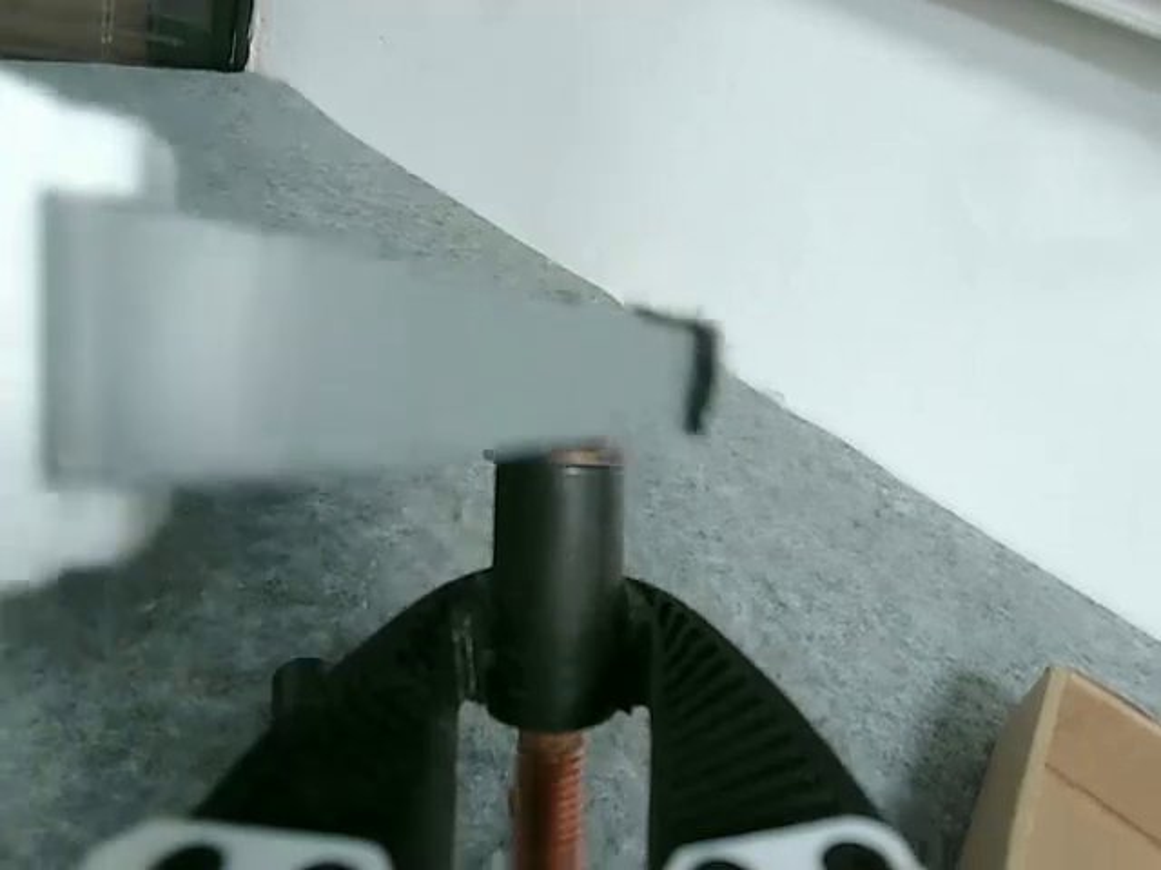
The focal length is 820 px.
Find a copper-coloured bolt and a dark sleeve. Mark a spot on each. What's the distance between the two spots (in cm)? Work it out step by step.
Copper-coloured bolt: at (545, 787), depth ≈ 11.7 cm
Dark sleeve: at (557, 546), depth ≈ 11.4 cm
Difference across the image ≈ 3.5 cm
Depth difference = 11.7 - 11.4 = 0.3 cm
Straight-line distance = √(difference across the image² + depth difference²) = √(3.5² + 0.3²) = 3.5 cm
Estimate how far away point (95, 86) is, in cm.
57.1
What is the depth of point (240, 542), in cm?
27.2
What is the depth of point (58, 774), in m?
0.196
